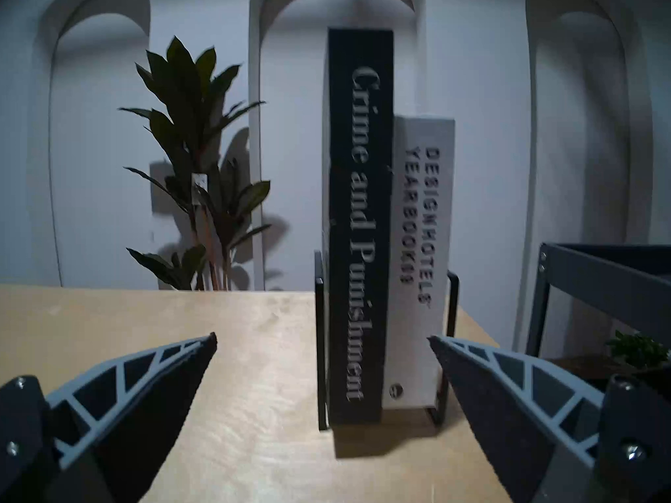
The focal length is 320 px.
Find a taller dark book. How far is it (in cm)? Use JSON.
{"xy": [358, 66], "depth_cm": 18.5}
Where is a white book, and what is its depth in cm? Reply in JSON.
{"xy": [423, 141], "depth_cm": 21.1}
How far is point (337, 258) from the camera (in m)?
0.206
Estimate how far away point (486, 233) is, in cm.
145.2
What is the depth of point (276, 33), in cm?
150.6
